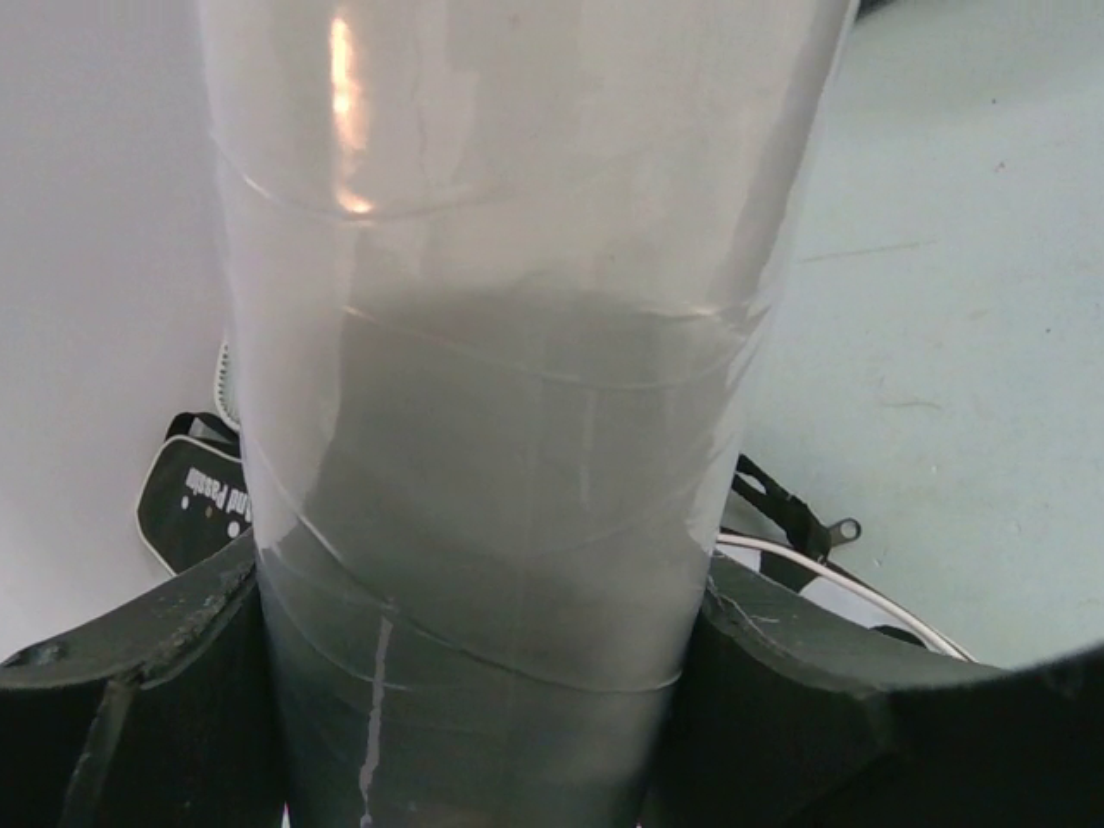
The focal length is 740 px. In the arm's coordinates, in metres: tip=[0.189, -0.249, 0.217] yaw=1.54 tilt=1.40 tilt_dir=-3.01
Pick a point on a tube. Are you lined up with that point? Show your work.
Tube: pixel (511, 164)
Spot straight below the gripper: (829, 633)
Gap right in the picture ≈ 0.071 m (measured in the arm's xy plane; from this camera angle, the point appears left of the landing spot)
Gap up in the picture ≈ -0.010 m (measured in the arm's xy plane; from this camera angle, the point appears above the landing spot)
Picture right, in the arm's axes = (cos(yaw), sin(yaw)) = (cos(1.54), sin(1.54)) = (0.031, 1.000)
Picture up, in the arm's axes = (-sin(yaw), cos(yaw)) = (-1.000, 0.031)
Move = gap right * picture right + gap up * picture up = 0.071 * (0.031, 1.000) + (-0.010) * (-1.000, 0.031) = (0.012, 0.071) m
New position = tip + move = (0.189, -0.249) + (0.012, 0.071) = (0.201, -0.178) m
Length of the move = sqrt(0.012^2 + 0.071^2) = 0.072 m
Lined up (within 0.02 m)? 0.072 >= 0.02, so no
